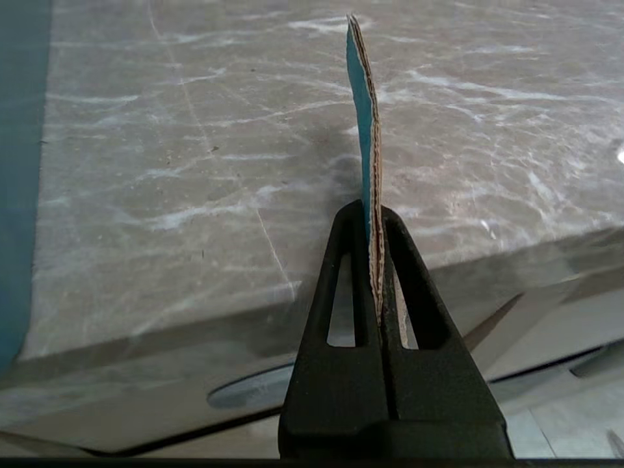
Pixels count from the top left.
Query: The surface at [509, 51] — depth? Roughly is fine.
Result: 20 centimeters
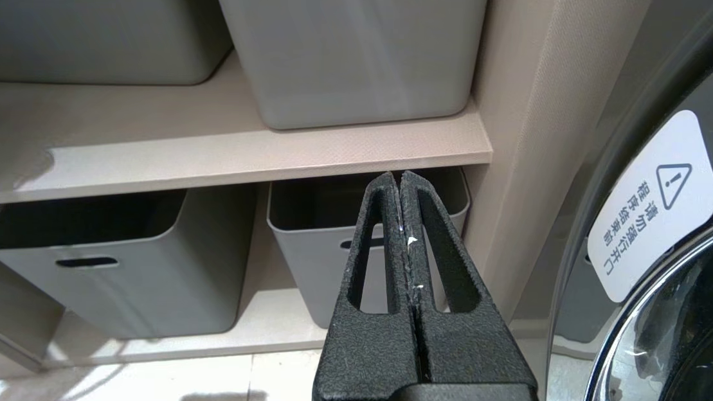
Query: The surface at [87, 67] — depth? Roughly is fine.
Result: 54 centimeters
